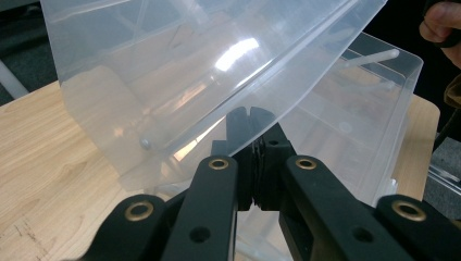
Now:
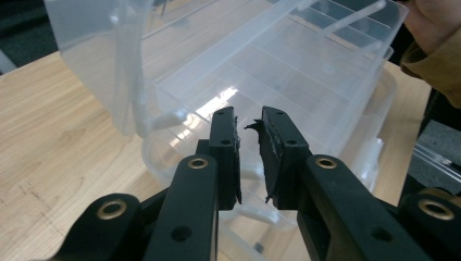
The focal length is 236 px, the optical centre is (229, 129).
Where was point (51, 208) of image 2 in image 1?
[48, 251]
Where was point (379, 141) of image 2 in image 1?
[394, 182]
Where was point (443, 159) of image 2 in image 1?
[449, 176]
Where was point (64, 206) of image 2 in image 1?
[62, 248]
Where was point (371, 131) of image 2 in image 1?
[383, 169]
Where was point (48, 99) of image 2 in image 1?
[49, 130]
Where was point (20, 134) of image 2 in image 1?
[19, 168]
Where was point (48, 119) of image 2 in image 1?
[49, 151]
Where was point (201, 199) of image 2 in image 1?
on the gripper
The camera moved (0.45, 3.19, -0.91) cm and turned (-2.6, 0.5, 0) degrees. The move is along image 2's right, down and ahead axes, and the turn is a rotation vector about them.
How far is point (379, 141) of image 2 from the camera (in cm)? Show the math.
In image 1: (394, 182)
Lens distortion: small
Corrected for the turn = (394, 182) rotated by (2.6, -0.5, 0) degrees = (389, 171)
Parallax in y = 171 - 141 = 30 px
Pixels from centre = 171 - 129 = 42 px
Depth = (focal length * move down - pixels from centre * move ahead) / parallax = (236 * 3.19 - 42 * (-0.91)) / 30 = (752.84 - (-38.22)) / 30 = 791.06 / 30 = 26.4 cm
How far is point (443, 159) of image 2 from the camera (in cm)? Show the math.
In image 1: (449, 176)
Lens distortion: small
Corrected for the turn = (449, 176) rotated by (2.6, -0.5, 0) degrees = (443, 165)
Parallax in y = 165 - 159 = 6 px, too small to triangulate
Estimated depth: about 118.7 cm
